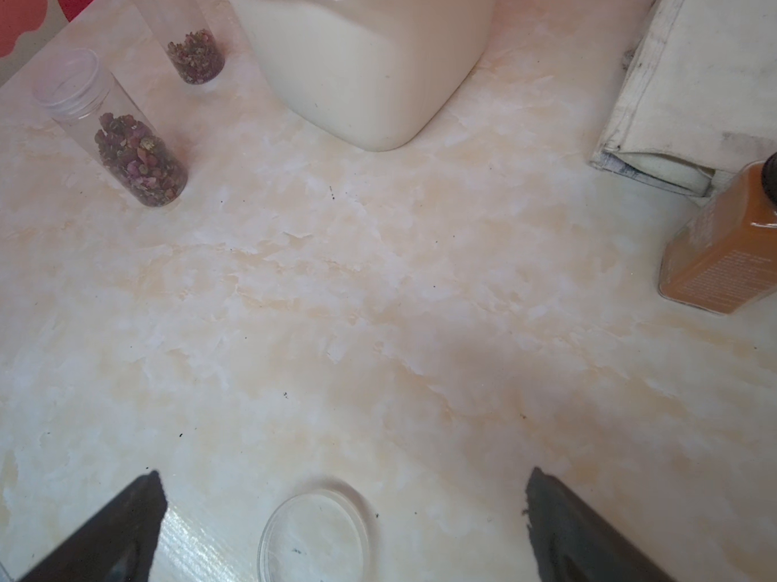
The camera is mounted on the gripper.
If the hand keeps moving straight where it points, how far until the fingertips are level with the lid at (314, 545)? Give it in cm. -> Around 8.0 cm.
If the hand keeps moving straight where it points, how far until the fingertips are level with the white bin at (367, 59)? Give it in cm. -> Around 23.1 cm.
If the hand keeps moving straight where it points, how far until the fingertips are level with the jar at (78, 92)? Give it in cm. -> Around 23.9 cm.
left or right to line up w/ the jar at (78, 92)? -> Left.
how far is the lid at (314, 545) off the gripper centerline, left or right? Give it in cm. -> Left by 1.8 cm.
How far should you strafe to line up with the white bin? Give it in cm. -> Right by 1.5 cm.
